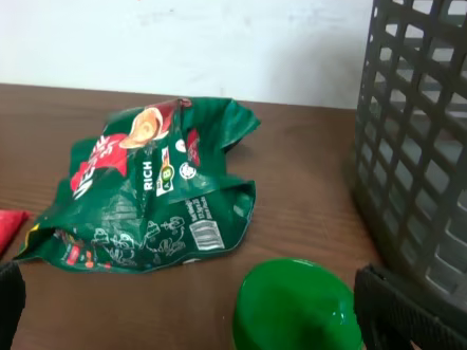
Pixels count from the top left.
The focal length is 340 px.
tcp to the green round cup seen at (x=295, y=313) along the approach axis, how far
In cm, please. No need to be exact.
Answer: ~6 cm
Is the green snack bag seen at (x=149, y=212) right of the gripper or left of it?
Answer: left
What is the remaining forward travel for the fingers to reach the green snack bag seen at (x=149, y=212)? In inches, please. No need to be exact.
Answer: ~6 in
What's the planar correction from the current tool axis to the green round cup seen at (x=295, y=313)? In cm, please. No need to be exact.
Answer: right 6 cm, then down 8 cm
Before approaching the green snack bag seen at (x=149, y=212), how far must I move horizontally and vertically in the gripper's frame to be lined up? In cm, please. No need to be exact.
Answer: left 3 cm, then down 8 cm
